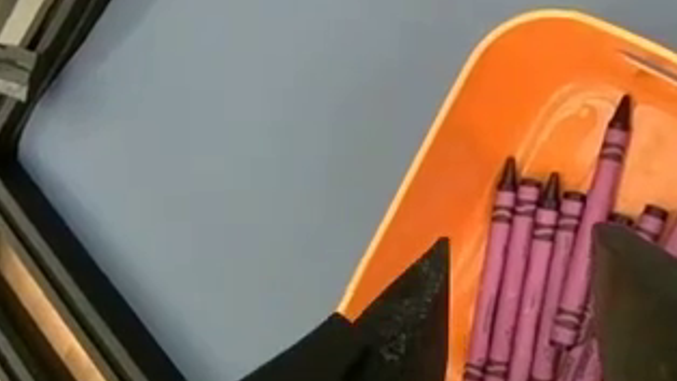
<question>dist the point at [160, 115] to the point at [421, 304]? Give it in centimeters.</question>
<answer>29.8 cm</answer>
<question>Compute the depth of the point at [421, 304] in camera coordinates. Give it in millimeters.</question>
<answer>76 mm</answer>
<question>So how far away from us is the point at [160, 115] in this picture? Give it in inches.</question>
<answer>14.0 in</answer>
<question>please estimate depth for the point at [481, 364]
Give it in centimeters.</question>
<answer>25.9 cm</answer>
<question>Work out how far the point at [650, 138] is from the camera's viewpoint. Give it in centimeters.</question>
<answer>23.1 cm</answer>
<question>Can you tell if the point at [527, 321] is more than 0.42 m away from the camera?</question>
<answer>No</answer>
